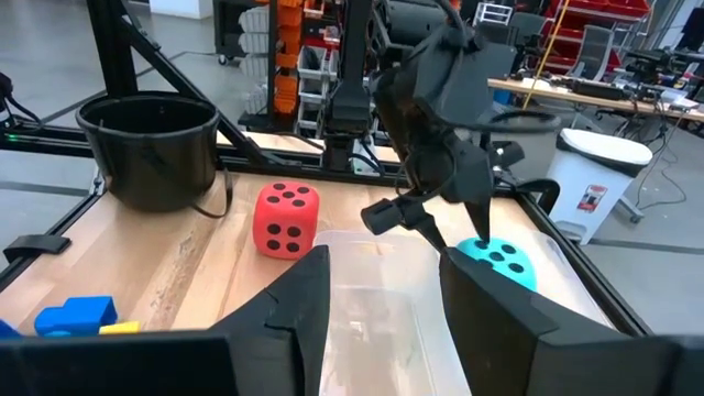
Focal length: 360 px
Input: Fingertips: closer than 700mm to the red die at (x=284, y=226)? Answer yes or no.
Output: Yes
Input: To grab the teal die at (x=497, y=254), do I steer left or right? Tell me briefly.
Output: Right.
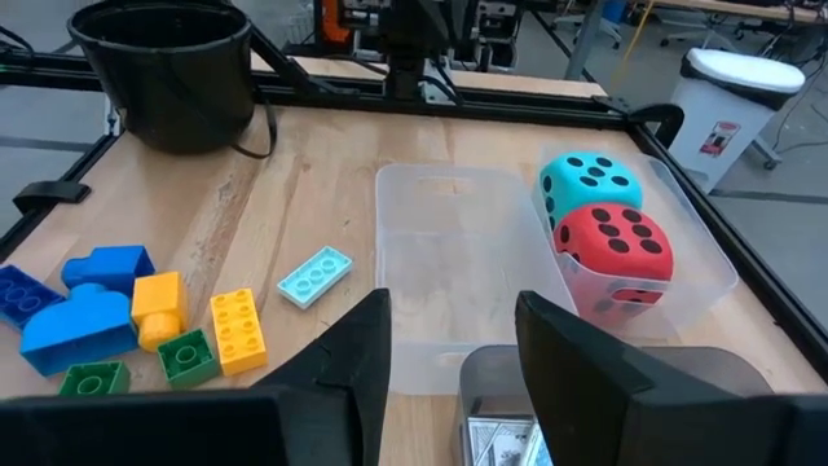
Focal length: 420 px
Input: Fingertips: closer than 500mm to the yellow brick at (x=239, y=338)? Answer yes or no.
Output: Yes
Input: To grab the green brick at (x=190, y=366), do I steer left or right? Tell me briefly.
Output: Left.
